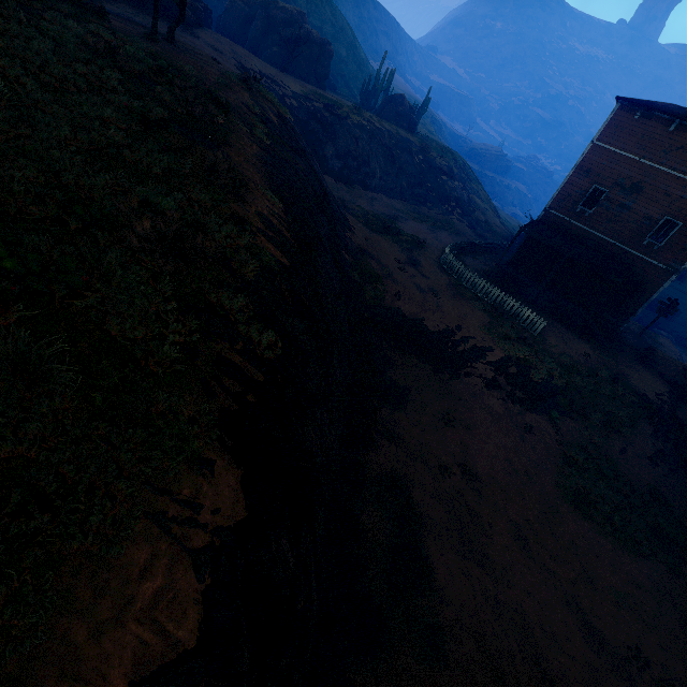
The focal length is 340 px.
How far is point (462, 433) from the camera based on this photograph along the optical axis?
13234 millimetres

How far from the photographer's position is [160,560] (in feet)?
10.0

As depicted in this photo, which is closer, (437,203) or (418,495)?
(418,495)

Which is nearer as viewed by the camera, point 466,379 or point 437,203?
point 466,379

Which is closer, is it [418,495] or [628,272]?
[418,495]

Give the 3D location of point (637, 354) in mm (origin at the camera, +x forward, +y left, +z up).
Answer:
(21875, -18696, -718)

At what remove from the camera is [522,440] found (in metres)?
14.2

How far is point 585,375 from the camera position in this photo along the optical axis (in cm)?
1816

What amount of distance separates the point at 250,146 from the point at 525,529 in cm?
1514

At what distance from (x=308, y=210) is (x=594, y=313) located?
19.9 m

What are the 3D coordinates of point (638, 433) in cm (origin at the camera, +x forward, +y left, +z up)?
(1677, -1438, -437)

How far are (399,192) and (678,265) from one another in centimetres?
2295

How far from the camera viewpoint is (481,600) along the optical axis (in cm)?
855

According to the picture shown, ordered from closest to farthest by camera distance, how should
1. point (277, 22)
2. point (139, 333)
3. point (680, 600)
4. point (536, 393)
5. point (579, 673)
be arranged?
1. point (139, 333)
2. point (579, 673)
3. point (680, 600)
4. point (536, 393)
5. point (277, 22)

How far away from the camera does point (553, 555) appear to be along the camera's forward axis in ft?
34.0

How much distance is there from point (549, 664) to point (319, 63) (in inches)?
1864

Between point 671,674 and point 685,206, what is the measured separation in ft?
68.0

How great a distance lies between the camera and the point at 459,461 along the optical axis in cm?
1209

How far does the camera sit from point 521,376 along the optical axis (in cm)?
1628

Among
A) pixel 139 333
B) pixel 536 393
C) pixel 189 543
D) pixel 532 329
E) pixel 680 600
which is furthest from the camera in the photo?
pixel 532 329

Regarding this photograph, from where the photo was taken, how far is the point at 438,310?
56.3 ft

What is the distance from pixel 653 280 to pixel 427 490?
1945cm

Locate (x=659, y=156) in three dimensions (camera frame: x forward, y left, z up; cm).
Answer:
(1836, -1690, 1001)
